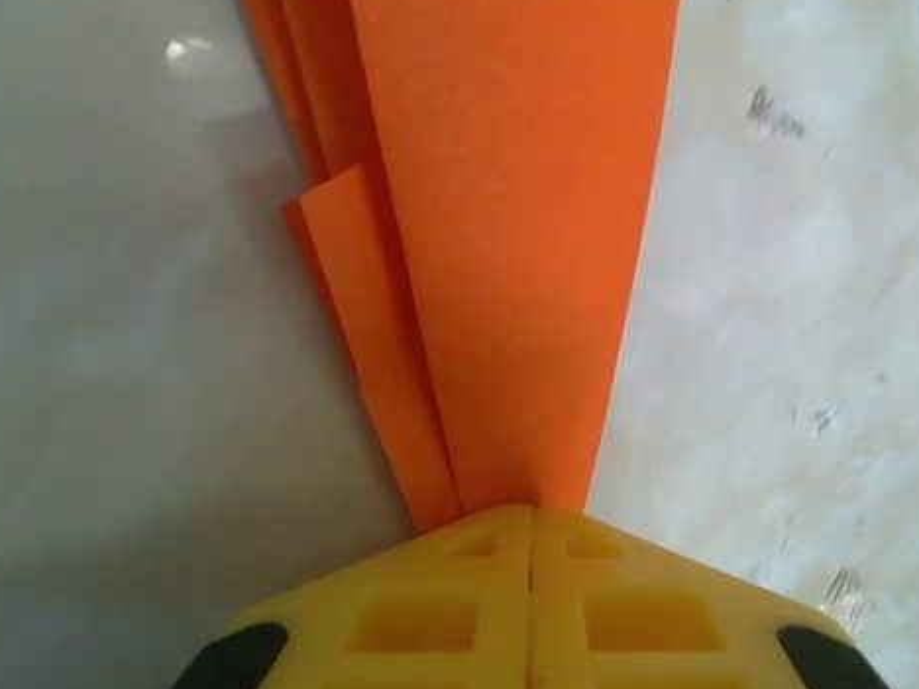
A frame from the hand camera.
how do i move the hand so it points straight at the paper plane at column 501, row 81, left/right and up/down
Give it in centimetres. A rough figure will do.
0 cm left, then 6 cm up.
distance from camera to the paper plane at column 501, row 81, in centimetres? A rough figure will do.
Around 7 cm.
